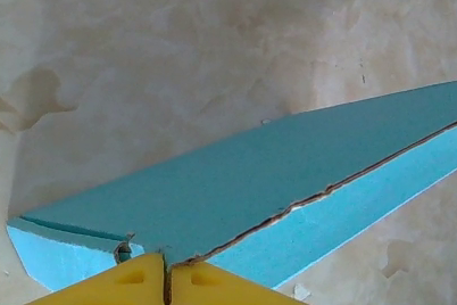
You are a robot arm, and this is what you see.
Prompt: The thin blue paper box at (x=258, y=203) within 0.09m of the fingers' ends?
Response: Yes.

